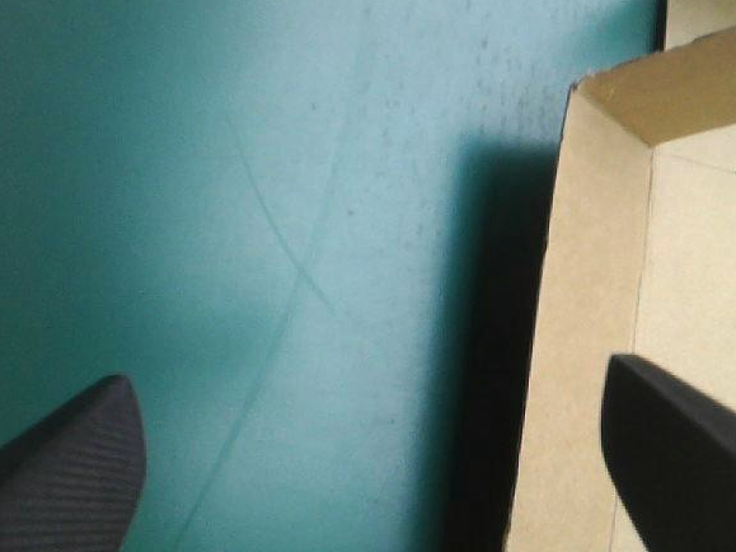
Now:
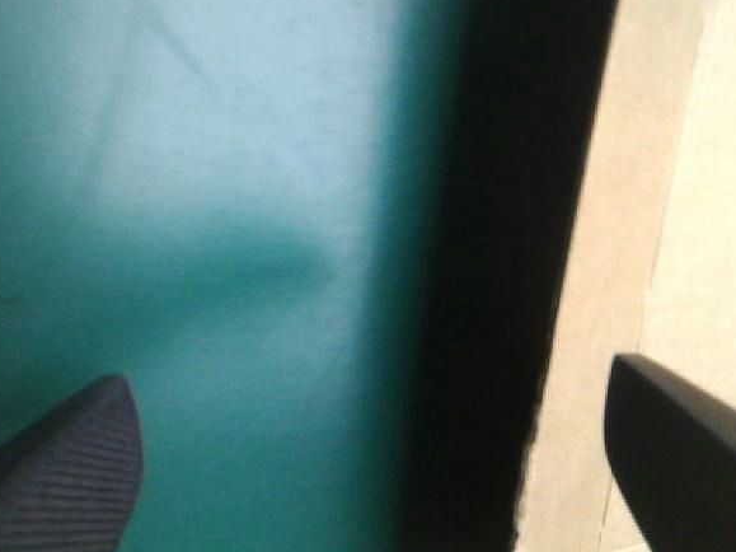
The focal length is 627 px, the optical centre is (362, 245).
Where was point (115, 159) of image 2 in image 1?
[281, 345]
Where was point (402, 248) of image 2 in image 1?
[434, 408]
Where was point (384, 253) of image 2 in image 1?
[423, 410]
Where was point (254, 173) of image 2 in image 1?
[350, 356]
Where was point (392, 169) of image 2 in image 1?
[429, 359]
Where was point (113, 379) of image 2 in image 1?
on the gripper
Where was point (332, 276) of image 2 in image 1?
[390, 421]
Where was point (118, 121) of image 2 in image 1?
[285, 327]
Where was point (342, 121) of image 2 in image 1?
[400, 330]
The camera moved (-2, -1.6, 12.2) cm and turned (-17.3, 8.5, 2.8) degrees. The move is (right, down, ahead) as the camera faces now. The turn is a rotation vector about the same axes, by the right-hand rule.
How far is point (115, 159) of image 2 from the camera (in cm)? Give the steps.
In image 1: (281, 345)
Lens distortion: small
Without the rotation = (281, 345) rotated by (17.3, -8.5, -2.8) degrees = (184, 160)
Shift in x = 184 - 115 = 69 px
Pixels from centre = 184 - 362 = -178 px
Depth = (focal length × move right - pixels from centre × move ahead) / shift = (627 × (-2) - (-178) × 12.2) / 69 = (-1254 - (-2171.6)) / 69 = 917.6 / 69 = 13.3 cm
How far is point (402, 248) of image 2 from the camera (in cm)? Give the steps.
In image 1: (434, 408)
Lens distortion: small
Without the rotation = (434, 408) rotated by (17.3, -8.5, -2.8) degrees = (342, 213)
Shift in x = 342 - 402 = -60 px
Pixels from centre = 342 - 362 = -20 px
Depth = (focal length × move right - pixels from centre × move ahead) / shift = (627 × (-2) - (-20) × 12.2) / (-60) = (-1254 - (-244)) / (-60) = -1010 / (-60) = 16.8 cm
